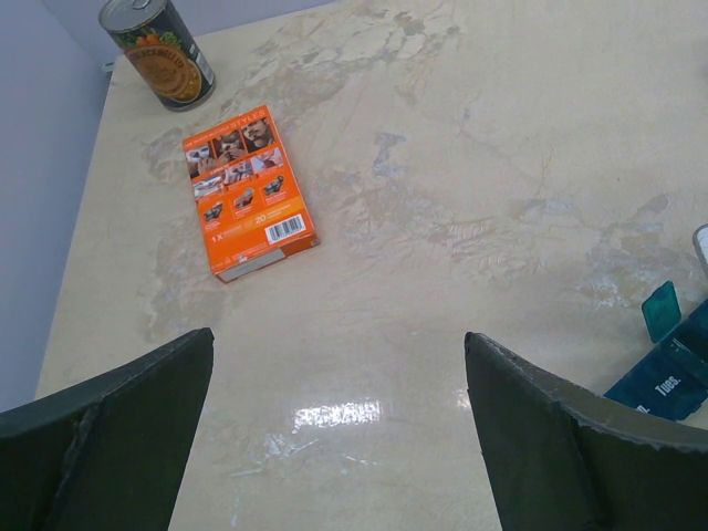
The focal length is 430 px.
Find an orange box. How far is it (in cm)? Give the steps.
Location: (254, 216)
Edges: (198, 211), (293, 175)
Apparent span = sqrt((293 - 198)^2 + (211 - 175)^2) = 102 px
True span: about 9.8 cm
Depth = focal length * true span / apparent span = 430 * 9.8 / 102 = 41.3 cm
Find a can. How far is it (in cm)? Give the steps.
Location: (146, 28)
Edges: (135, 68), (186, 27)
Apparent span = sqrt((186 - 135)^2 + (68 - 27)^2) = 65 px
True span: about 7.0 cm
Depth = focal length * true span / apparent span = 430 * 7.0 / 65 = 46.3 cm
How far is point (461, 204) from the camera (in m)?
0.389
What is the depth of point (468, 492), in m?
0.293
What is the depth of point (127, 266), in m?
0.432
